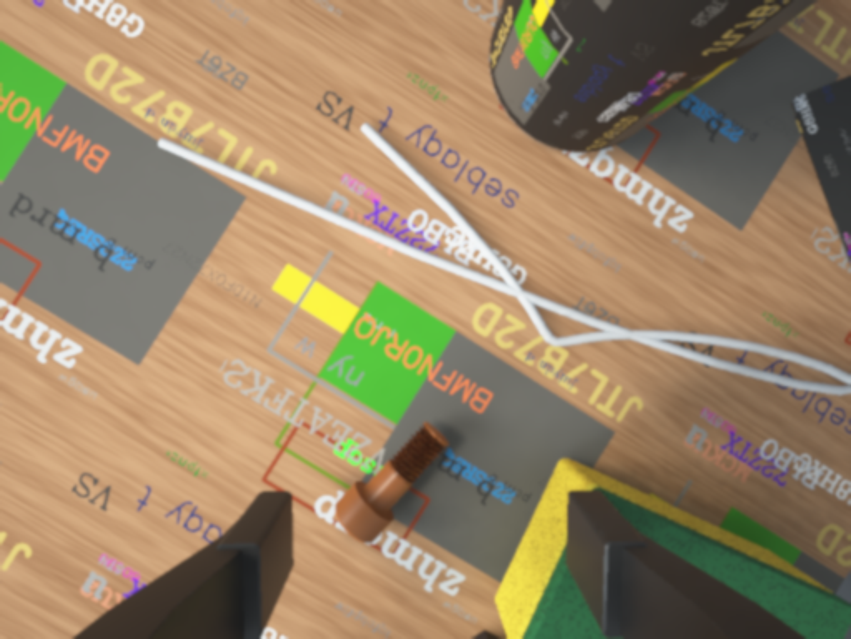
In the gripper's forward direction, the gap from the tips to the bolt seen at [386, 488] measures 2.1 centimeters.
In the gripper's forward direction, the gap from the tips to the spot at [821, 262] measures 4.7 centimeters.
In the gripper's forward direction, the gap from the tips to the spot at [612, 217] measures 4.4 centimeters.
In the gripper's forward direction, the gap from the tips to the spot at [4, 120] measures 3.5 centimeters.
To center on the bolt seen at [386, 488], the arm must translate left.
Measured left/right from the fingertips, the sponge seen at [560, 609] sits 4.0 centimeters right.
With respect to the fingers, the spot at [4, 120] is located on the left.
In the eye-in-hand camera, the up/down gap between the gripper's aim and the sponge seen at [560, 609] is 2.6 centimeters down.
